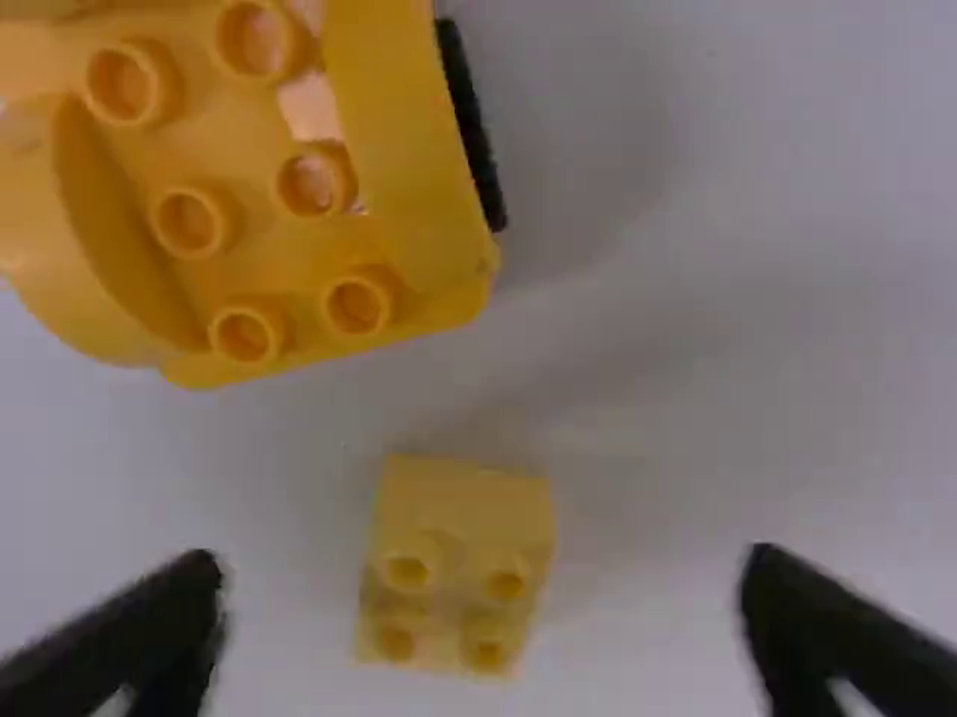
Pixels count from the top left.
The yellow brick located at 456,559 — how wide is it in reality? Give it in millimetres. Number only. 31
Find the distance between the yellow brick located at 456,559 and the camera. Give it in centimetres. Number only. 9.8
